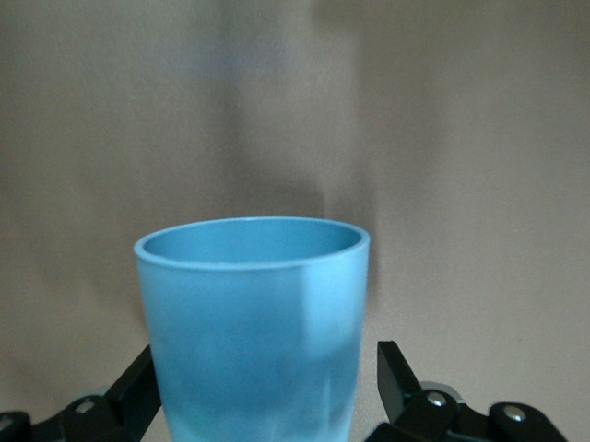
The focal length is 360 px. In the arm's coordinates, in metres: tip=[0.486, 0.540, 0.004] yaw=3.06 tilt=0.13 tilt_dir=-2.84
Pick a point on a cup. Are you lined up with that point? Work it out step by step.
Cup: pixel (254, 299)
Spot straight below the gripper: (273, 352)
Gap right in the image ≈ -0.008 m
Gap up in the image ≈ 0.041 m
Image right, in the arm's axes = (cos(yaw), sin(yaw)) = (cos(3.06), sin(3.06)) = (-0.997, 0.082)
Image up, in the arm's axes = (-sin(yaw), cos(yaw)) = (-0.082, -0.997)
Move = gap right * image right + gap up * image up = -0.008 * (-0.997, 0.082) + 0.041 * (-0.082, -0.997) = (0.005, -0.042) m
Goal = tip + move = (0.486, 0.540) + (0.005, -0.042) = (0.491, 0.498) m
Length of the move = sqrt(0.005^2 + (-0.042)^2) = 0.042 m
Lined up (within 0.02 m)? 0.042 >= 0.02, so no
